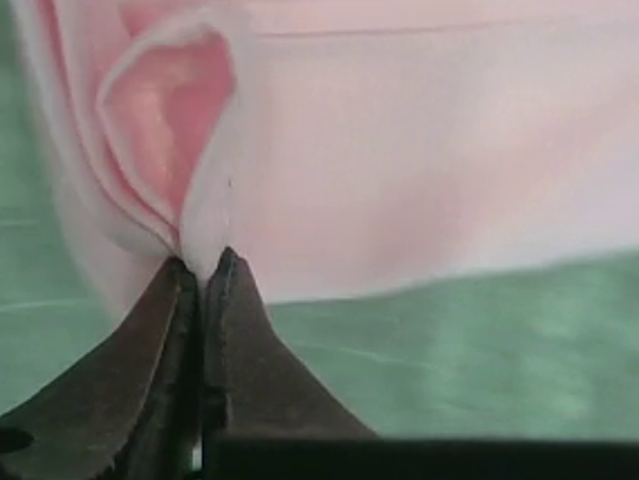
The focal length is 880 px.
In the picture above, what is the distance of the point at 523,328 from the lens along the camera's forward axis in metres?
0.251

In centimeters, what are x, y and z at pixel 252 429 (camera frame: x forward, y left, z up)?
(7.8, 0.6, -1.6)

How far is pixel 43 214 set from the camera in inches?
8.02

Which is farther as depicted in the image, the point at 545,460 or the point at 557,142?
the point at 557,142

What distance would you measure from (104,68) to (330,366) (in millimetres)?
104

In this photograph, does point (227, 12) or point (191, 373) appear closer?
point (191, 373)

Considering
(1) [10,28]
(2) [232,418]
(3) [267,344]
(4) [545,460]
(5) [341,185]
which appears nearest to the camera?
(4) [545,460]

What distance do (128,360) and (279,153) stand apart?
0.117 metres

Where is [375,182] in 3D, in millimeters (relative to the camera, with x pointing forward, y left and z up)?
(218, -13, 14)

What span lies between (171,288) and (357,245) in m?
0.103

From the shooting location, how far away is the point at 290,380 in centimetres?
9.3

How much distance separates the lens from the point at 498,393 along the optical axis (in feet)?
0.849

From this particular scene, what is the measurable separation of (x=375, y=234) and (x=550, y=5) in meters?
0.068

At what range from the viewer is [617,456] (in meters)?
0.036

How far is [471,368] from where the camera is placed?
25.3cm

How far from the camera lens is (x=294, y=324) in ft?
0.765

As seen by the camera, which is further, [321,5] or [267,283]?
[267,283]

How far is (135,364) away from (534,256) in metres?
0.159

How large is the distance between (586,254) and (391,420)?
7.0 centimetres

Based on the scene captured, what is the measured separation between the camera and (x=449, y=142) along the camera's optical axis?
0.216 m

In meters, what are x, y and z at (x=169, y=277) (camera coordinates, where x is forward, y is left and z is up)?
(0.130, 0.022, -0.005)

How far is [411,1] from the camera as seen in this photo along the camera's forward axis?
0.654 feet

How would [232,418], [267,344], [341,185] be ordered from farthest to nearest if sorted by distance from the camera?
1. [341,185]
2. [267,344]
3. [232,418]
